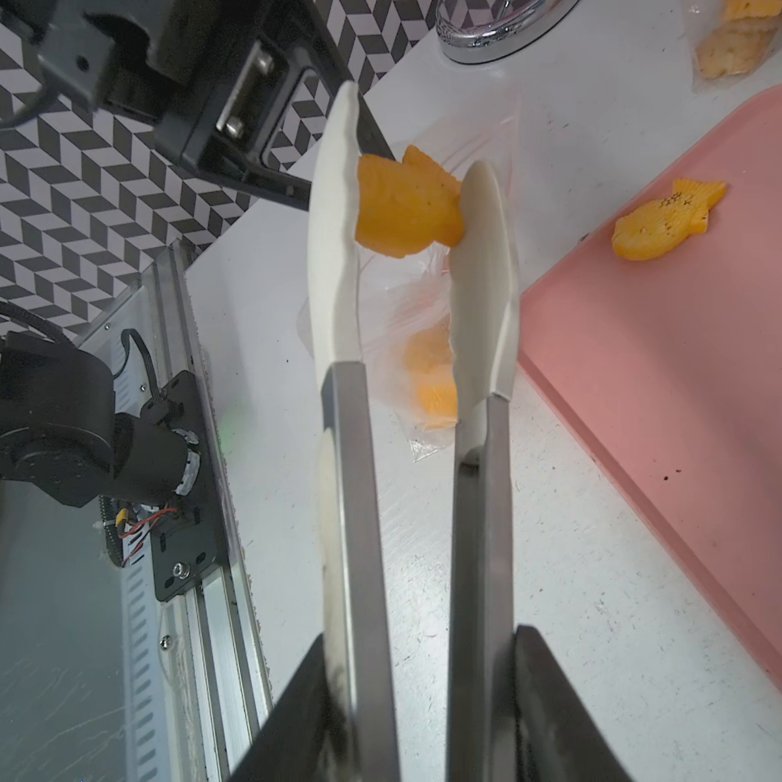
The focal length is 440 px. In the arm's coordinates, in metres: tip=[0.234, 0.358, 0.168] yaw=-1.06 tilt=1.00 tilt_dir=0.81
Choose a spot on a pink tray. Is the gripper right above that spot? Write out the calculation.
Pink tray: at (766, 373)
Where the gripper would land: (528, 652)
Gap right in the image ≈ 0.129 m
Gap up in the image ≈ 0.116 m
Image right, in the arm's axes = (cos(yaw), sin(yaw)) = (cos(-1.06), sin(-1.06)) = (0.489, -0.872)
Image up, in the arm's axes = (-sin(yaw), cos(yaw)) = (0.872, 0.489)
Move = gap right · image right + gap up · image up = 0.129 · (0.489, -0.872) + 0.116 · (0.872, 0.489) = (0.164, -0.056) m
Target = tip + move = (0.234, 0.358) + (0.164, -0.056) = (0.398, 0.302) m
Length of the move = √(0.164² + (-0.056)²) = 0.173 m
Lined up (within 0.02 m)? 0.173 ≥ 0.02, so no
